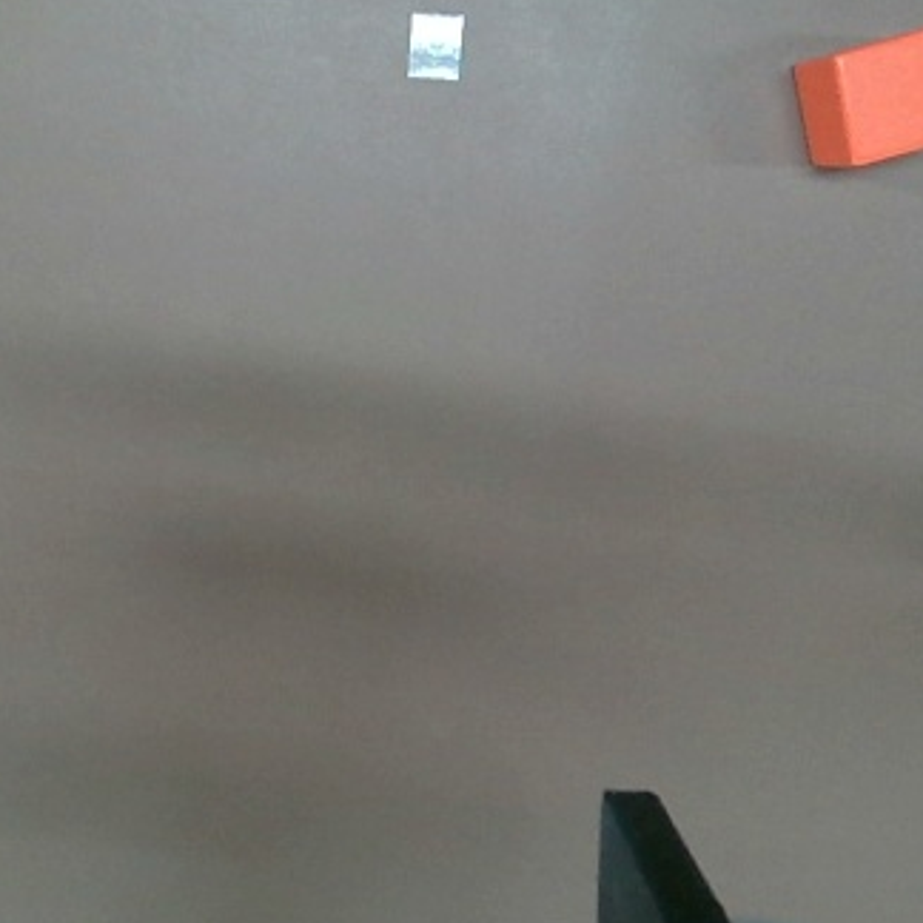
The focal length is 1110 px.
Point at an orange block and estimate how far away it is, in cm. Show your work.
Pixel: (881, 101)
Edge pixels: (866, 47), (895, 154)
Apparent size = sqrt((895 - 866)**2 + (154 - 47)**2) = 111 px
Real size ~ 4.7 cm
Distance from the camera = focal length * real size / apparent size = 1110 * 4.7 / 111 = 47.0 cm
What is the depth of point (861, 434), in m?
0.55
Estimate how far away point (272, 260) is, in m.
0.54
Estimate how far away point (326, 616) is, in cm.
57.5
